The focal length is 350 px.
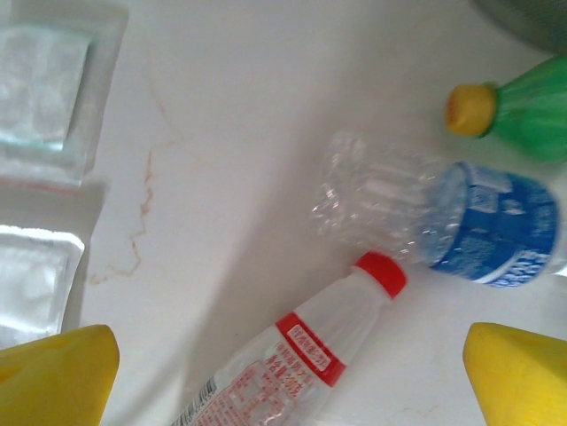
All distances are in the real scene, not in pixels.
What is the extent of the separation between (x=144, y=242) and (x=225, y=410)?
0.119 meters

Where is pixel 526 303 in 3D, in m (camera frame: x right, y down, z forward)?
(0.155, 0.058, 0.221)

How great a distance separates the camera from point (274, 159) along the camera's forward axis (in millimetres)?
239

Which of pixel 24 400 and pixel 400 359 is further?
pixel 400 359

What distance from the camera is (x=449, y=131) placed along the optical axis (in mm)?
238

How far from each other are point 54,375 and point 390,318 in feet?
0.632

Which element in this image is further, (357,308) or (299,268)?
(299,268)

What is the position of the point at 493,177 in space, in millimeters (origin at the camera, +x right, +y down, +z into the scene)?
(106, -17, 175)

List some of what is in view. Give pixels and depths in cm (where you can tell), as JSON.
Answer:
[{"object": "blue-labelled bottle", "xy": [443, 213], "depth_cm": 17.6}, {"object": "clear red-capped bottle", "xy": [292, 355]}]

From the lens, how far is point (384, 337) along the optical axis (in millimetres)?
220

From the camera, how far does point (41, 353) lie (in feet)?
0.244

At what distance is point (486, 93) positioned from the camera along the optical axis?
196mm

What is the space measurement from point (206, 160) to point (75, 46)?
0.128 metres

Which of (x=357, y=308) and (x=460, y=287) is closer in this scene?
(x=357, y=308)

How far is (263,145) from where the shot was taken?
240mm

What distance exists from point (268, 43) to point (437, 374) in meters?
0.251

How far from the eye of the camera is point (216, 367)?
0.220 m

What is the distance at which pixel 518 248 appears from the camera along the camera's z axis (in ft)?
0.547
